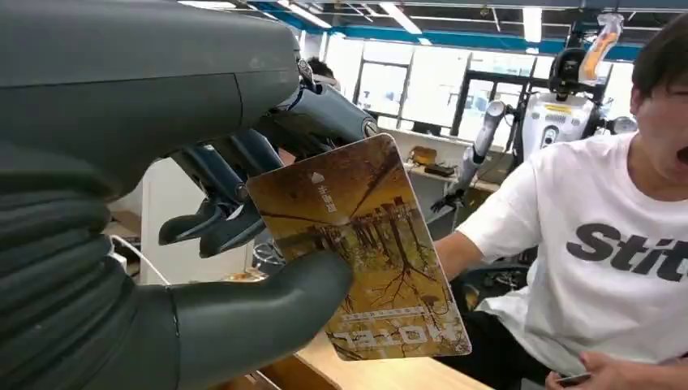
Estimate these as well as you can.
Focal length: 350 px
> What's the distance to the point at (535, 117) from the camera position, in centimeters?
Approximately 158.7cm.
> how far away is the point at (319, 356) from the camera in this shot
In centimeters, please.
About 47.5cm.
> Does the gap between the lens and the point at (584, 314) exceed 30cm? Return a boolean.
True
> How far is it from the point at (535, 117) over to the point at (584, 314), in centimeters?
roughly 117.4cm
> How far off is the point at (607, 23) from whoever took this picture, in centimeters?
Maybe 134.9cm.
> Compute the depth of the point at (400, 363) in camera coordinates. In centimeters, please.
48.0cm, roughly.
